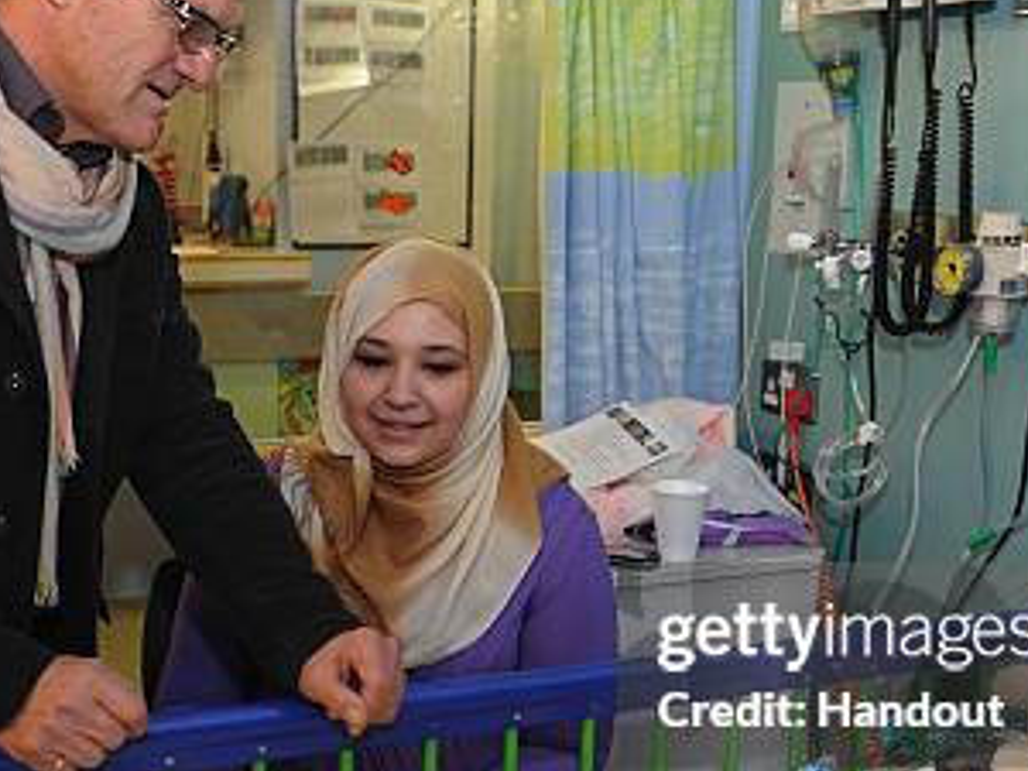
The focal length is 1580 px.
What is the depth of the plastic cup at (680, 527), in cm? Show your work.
Edges: (680, 478), (680, 564)
Actual size ~ 14.4 cm
Size in pixels = 564 - 478 = 86 px
Distance = focal length * actual size / size in pixels = 1580 * 14.4 / 86 = 264.6 cm
